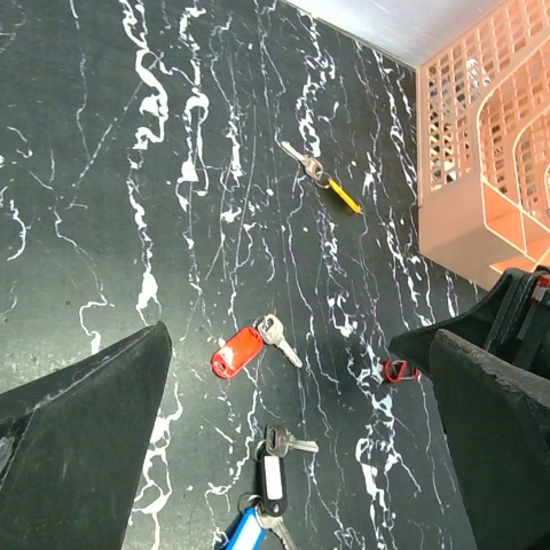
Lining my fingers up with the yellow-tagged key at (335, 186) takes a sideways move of 3.4 cm to the right.
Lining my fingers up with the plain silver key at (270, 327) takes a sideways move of 2.5 cm to the left.
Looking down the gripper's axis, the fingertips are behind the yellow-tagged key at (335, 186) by 28.9 cm.
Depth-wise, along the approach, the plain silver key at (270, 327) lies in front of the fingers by 12.8 cm.
